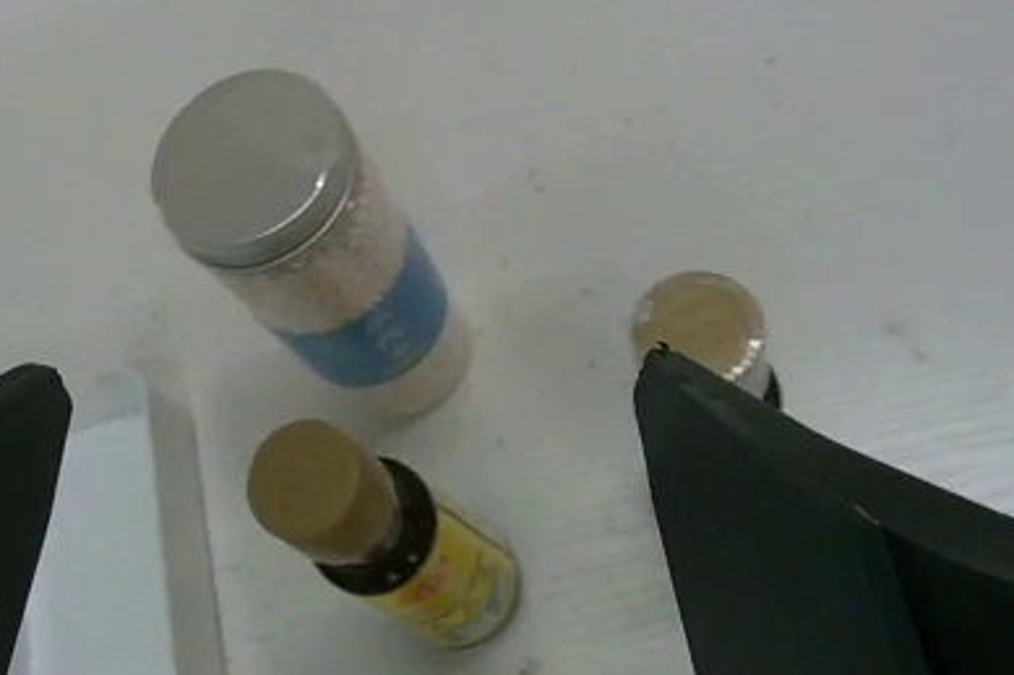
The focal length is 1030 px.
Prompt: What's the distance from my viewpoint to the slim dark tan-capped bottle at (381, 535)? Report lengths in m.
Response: 0.248 meters.

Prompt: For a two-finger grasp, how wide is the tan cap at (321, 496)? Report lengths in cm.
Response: 3.8 centimeters.

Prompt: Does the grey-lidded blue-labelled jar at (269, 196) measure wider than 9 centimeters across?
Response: No.

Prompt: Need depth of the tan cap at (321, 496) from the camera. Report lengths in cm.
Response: 23.3 centimeters.

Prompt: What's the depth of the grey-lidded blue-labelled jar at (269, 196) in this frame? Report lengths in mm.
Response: 275 millimeters.

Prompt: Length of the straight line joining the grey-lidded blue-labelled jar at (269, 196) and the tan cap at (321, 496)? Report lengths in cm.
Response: 8.3 centimeters.

